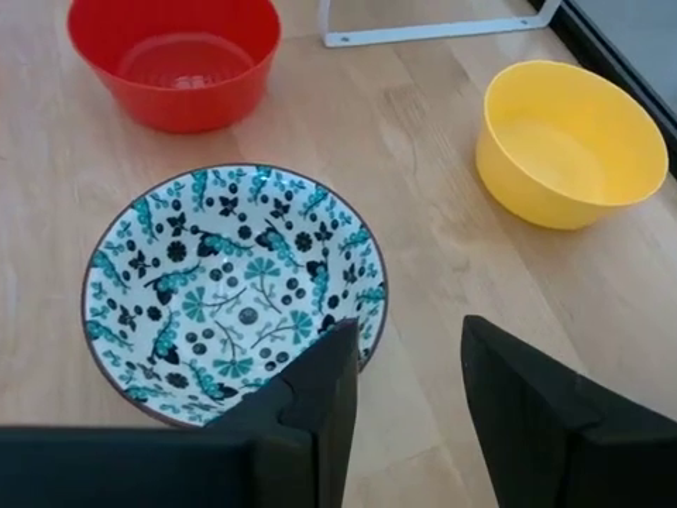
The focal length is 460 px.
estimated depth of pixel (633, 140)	0.290 metres
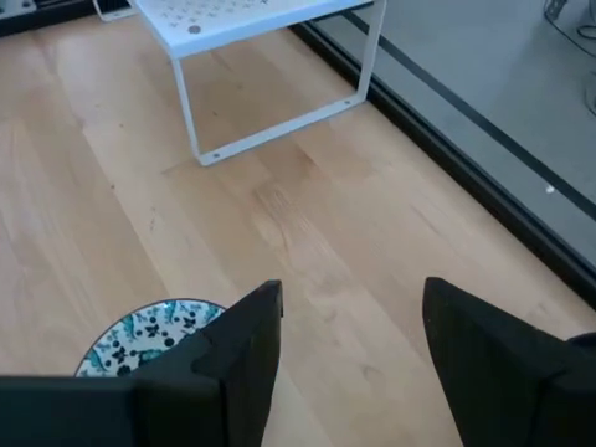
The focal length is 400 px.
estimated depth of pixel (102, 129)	0.438 metres
